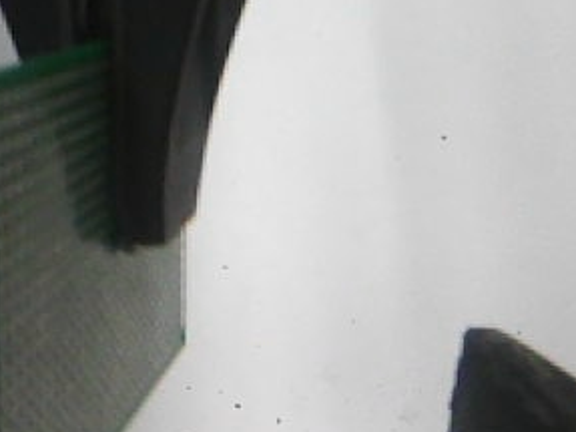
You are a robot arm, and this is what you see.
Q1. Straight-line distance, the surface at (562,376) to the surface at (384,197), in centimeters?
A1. 24.9

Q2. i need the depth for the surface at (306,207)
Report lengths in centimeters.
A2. 35.4

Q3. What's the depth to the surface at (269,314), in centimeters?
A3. 34.2

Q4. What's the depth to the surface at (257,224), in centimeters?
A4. 35.1

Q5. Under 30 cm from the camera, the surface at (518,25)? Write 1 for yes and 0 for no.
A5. 0

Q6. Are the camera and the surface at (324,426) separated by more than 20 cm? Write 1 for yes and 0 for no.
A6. 1

